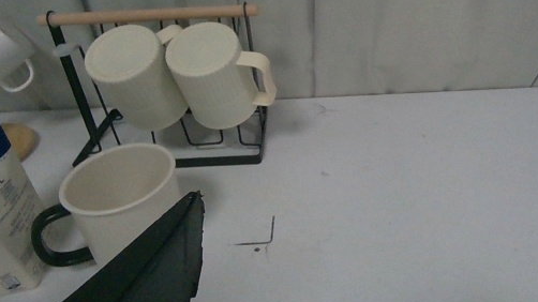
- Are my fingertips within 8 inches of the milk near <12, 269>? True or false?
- false
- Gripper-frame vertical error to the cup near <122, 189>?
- 22.5 centimetres down
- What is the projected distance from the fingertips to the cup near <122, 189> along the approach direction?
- 24.9 centimetres
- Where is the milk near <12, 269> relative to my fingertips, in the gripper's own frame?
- 28.1 centimetres left, 24.3 centimetres down and 16.6 centimetres forward
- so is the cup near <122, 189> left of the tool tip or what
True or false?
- true
